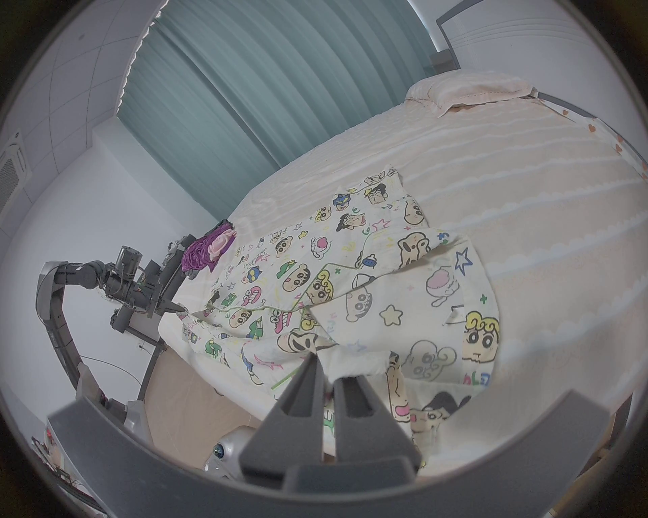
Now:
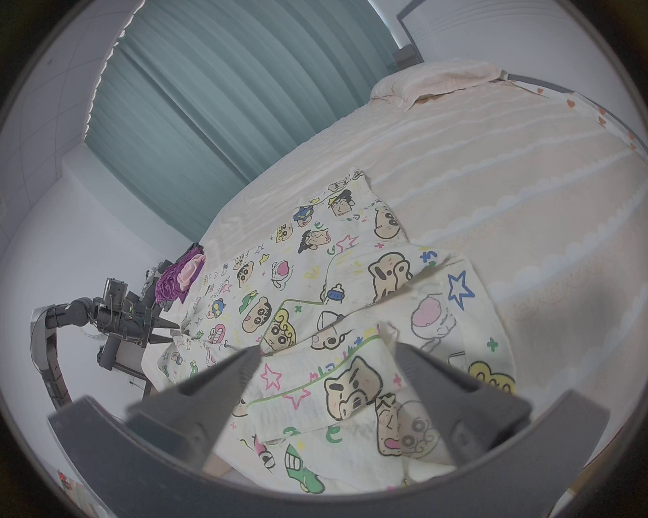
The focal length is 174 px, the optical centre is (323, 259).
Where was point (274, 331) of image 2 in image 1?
[316, 286]
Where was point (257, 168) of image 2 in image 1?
[288, 155]
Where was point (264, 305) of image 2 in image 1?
[304, 270]
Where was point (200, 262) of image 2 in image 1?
[231, 236]
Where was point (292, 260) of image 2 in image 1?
[330, 237]
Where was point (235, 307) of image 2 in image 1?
[272, 272]
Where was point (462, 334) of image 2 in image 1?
[462, 293]
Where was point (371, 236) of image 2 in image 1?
[401, 221]
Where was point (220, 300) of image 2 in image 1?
[256, 268]
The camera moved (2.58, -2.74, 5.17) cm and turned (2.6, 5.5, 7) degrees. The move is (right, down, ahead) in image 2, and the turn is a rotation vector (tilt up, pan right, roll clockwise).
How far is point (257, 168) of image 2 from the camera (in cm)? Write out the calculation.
Match in image 1: (288, 155)
Lens distortion: too large to triangulate
Estimated depth: about 152.0 cm
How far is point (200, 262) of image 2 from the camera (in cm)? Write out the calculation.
Match in image 1: (231, 236)
Lens distortion: too large to triangulate
Estimated depth: about 66.3 cm
